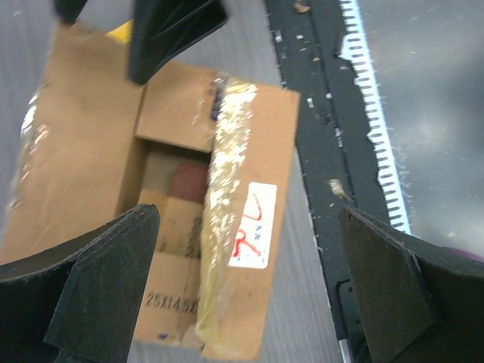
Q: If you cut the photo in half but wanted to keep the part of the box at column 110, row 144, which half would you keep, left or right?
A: Left.
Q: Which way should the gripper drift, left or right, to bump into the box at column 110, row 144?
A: Left.
